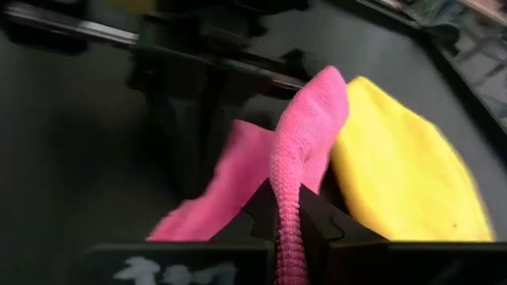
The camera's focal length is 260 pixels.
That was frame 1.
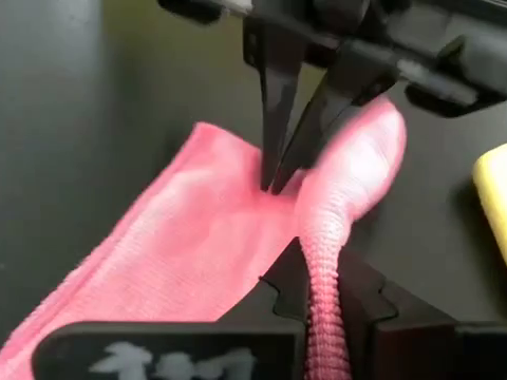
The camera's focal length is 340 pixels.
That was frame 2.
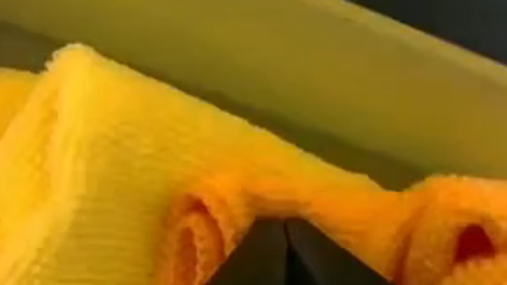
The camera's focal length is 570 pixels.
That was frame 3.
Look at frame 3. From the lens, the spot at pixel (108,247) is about 10.4 cm away.
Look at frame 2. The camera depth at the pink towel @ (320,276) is 8.1 cm.
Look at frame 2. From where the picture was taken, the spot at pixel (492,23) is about 40.1 cm away.
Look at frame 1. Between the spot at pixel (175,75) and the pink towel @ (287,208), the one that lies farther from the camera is the spot at pixel (175,75).
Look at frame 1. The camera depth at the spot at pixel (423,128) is 26.0 cm.
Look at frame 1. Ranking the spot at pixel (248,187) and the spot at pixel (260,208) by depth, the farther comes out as the spot at pixel (248,187).
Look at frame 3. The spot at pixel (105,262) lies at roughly 10.4 cm from the camera.
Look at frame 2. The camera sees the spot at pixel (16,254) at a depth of 15.2 cm.
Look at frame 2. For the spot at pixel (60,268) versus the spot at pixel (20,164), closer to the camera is the spot at pixel (60,268).
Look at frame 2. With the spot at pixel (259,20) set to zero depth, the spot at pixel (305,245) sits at -5.8 cm.
